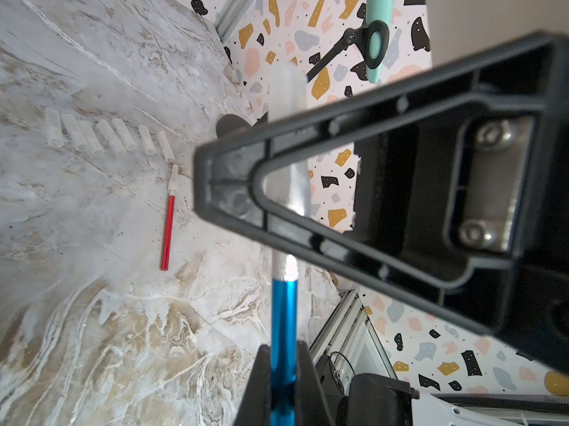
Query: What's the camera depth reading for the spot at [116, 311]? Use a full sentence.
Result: The spot at [116, 311] sits 0.223m from the camera.
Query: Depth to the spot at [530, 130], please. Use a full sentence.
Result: Judging by eye, the spot at [530, 130] is 0.049m from the camera.
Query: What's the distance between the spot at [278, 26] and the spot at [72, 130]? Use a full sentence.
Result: As the crow flies, the spot at [278, 26] to the spot at [72, 130] is 0.513m.
